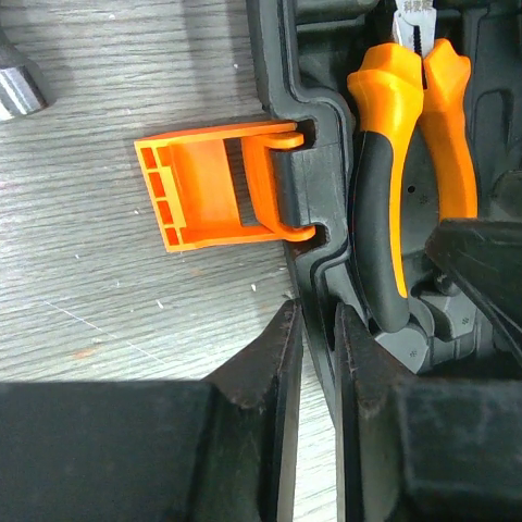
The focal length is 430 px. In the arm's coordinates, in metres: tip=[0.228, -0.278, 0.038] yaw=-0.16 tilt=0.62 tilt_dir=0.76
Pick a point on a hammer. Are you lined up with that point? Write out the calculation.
Hammer: pixel (10, 89)
Spot straight below the gripper: (314, 311)
Error right in the image ~ -0.075 m
Error up in the image ~ 0.072 m
Image right, in the arm's axes = (cos(yaw), sin(yaw)) = (cos(-0.16), sin(-0.16)) = (0.987, -0.159)
Image up, in the arm's axes = (-sin(yaw), cos(yaw)) = (0.159, 0.987)
Move = error right * image right + error up * image up = -0.075 * (0.987, -0.159) + 0.072 * (0.159, 0.987) = (-0.063, 0.083) m
Target = tip + move = (0.228, -0.278) + (-0.063, 0.083) = (0.165, -0.195) m
Distance to move = sqrt((-0.063)**2 + 0.083**2) = 0.104 m
Lined up (within 0.02 m)? 0.104 >= 0.02, so no
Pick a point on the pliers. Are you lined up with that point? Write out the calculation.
Pliers: pixel (411, 78)
Spot straight below the gripper: (314, 311)
Error right in the image ~ 0.025 m
Error up in the image ~ 0.075 m
Image right, in the arm's axes = (cos(yaw), sin(yaw)) = (cos(-0.16), sin(-0.16)) = (0.987, -0.159)
Image up, in the arm's axes = (-sin(yaw), cos(yaw)) = (0.159, 0.987)
Move = error right * image right + error up * image up = 0.025 * (0.987, -0.159) + 0.075 * (0.159, 0.987) = (0.037, 0.070) m
Target = tip + move = (0.228, -0.278) + (0.037, 0.070) = (0.265, -0.208) m
Distance to move = sqrt(0.037**2 + 0.070**2) = 0.079 m
Lined up (within 0.02 m)? 0.079 >= 0.02, so no
